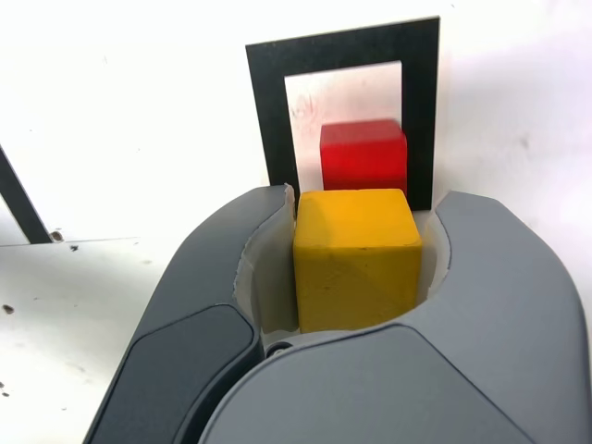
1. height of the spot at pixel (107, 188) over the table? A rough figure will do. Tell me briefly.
It's 0 mm up.
